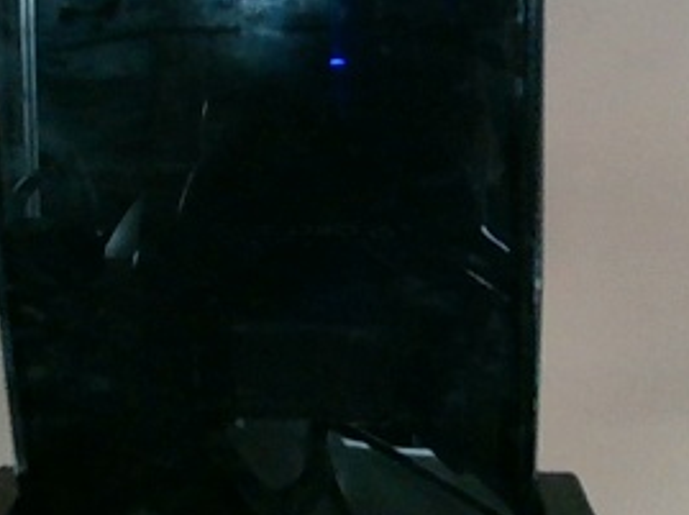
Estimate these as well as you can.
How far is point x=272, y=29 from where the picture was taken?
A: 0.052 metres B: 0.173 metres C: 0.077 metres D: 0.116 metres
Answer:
D: 0.116 metres
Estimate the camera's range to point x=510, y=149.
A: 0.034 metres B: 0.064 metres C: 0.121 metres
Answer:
C: 0.121 metres
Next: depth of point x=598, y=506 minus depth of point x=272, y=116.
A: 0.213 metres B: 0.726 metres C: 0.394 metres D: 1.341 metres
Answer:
A: 0.213 metres
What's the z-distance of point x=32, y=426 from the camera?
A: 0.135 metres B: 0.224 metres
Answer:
A: 0.135 metres
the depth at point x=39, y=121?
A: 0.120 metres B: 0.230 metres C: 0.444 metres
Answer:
A: 0.120 metres
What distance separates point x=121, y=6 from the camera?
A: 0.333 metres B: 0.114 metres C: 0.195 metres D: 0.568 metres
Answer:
B: 0.114 metres
